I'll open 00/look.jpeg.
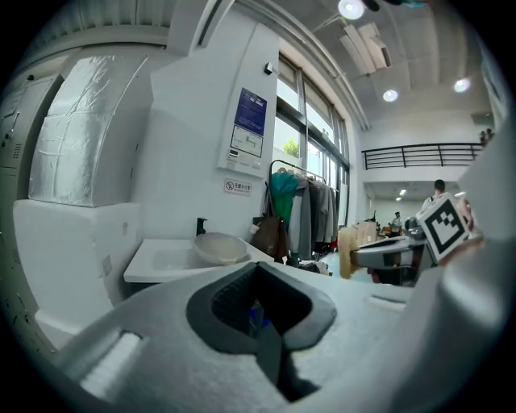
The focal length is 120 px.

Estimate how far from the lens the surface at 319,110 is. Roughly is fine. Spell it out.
two hundred forty-five centimetres
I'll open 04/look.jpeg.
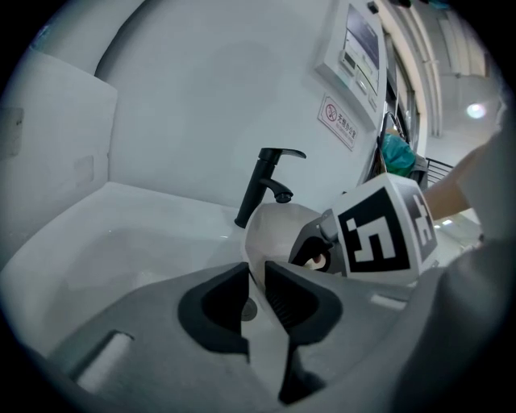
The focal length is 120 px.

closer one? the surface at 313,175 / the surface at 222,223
the surface at 222,223
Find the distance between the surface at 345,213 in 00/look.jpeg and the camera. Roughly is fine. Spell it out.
three hundred forty-two centimetres
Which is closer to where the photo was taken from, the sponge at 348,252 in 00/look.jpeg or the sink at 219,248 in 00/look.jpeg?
the sponge
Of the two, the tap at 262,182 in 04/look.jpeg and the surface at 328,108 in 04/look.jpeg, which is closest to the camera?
the tap at 262,182 in 04/look.jpeg
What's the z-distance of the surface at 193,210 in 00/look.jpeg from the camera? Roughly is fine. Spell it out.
eighty centimetres
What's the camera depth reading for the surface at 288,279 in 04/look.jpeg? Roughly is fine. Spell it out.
seven centimetres
